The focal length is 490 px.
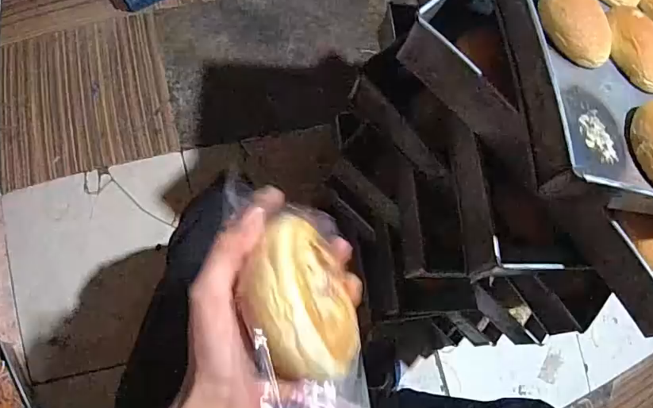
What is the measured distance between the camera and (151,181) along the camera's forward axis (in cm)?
92.1

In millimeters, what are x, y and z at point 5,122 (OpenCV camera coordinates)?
(-681, -199, 875)

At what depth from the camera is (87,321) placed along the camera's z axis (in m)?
0.809

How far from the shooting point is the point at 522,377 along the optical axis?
98.0 cm

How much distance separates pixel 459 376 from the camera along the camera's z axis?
0.946 m

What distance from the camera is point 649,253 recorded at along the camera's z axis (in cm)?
43.1

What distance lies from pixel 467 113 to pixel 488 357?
0.700m

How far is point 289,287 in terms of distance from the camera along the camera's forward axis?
23.3 centimetres

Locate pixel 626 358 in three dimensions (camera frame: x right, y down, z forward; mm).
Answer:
(799, 371, 1055)

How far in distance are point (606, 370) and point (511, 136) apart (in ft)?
3.029

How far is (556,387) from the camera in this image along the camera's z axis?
99.0cm

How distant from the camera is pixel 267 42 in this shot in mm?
1090

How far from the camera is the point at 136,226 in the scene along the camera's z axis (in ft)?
2.891

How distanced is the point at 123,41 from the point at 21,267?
1.813ft

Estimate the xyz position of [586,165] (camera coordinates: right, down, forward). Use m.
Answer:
(0.229, -0.040, 0.386)
